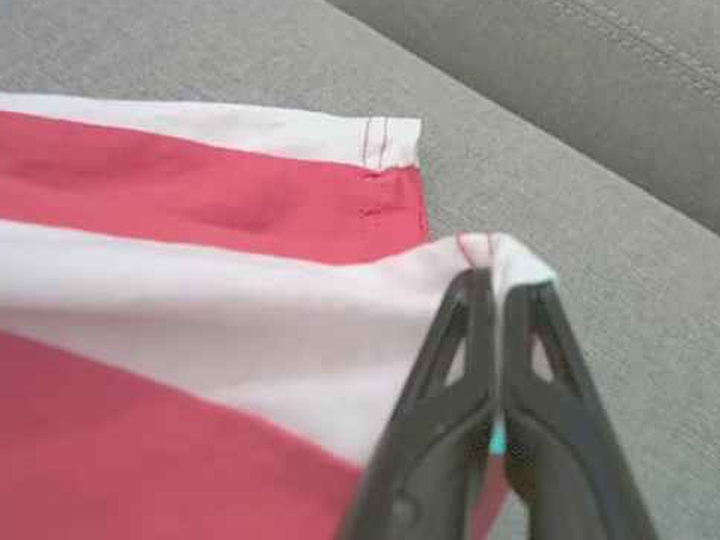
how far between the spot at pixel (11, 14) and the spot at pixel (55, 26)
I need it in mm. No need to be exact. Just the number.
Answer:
15
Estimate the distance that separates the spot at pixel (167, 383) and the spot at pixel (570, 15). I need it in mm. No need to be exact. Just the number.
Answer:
259
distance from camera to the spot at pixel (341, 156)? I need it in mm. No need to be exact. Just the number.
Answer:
229
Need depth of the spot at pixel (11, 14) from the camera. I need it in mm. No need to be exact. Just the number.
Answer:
259
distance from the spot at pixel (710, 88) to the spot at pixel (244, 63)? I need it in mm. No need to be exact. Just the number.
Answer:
212
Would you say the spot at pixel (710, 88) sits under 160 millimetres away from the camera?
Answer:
no
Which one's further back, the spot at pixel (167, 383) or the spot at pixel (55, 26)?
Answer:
spot at pixel (55, 26)
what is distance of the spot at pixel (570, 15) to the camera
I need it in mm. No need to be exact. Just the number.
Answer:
341
